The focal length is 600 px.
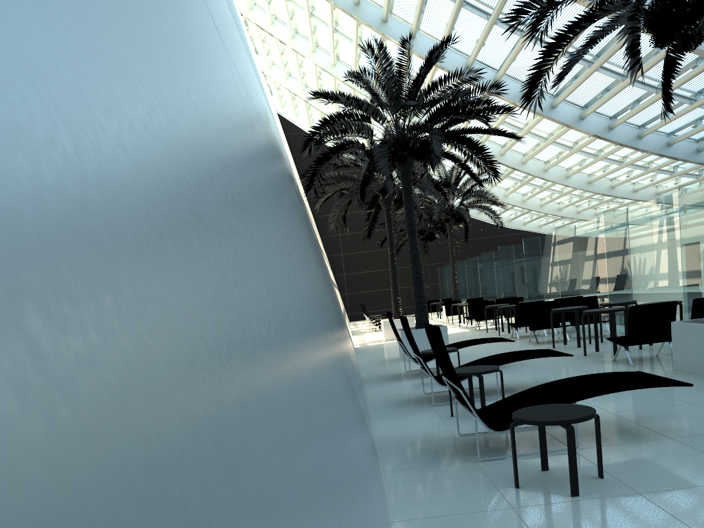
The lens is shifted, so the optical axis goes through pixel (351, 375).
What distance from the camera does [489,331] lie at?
17.9 metres

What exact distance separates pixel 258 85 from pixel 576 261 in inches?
359

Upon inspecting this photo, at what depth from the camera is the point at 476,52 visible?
17064 millimetres

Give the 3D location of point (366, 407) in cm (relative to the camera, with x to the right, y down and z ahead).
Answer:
(20, 42, 800)

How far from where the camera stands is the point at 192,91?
1.58 meters

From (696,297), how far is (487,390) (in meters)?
4.43

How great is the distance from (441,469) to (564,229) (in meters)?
12.3

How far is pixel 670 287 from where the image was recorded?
36.7ft

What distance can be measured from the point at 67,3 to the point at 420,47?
20.0m

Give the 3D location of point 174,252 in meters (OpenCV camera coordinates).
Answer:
(-0.24, -0.17, 0.82)

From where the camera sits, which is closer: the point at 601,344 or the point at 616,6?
the point at 616,6

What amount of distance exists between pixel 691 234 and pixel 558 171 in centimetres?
1624

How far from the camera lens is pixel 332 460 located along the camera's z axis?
1.85 m

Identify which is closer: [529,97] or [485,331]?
[529,97]

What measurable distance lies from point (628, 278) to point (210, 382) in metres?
13.5

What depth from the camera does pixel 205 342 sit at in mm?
826

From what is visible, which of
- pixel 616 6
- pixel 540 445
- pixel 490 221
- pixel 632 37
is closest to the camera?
pixel 540 445

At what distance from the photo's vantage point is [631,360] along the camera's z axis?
29.2ft

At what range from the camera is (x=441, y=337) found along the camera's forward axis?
15.8 ft

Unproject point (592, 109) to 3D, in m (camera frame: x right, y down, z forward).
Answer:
(7.07, -7.80, 17.58)

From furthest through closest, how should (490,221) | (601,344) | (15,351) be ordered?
(490,221) → (601,344) → (15,351)

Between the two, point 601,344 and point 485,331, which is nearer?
point 601,344

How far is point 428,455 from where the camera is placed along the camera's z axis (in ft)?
17.5
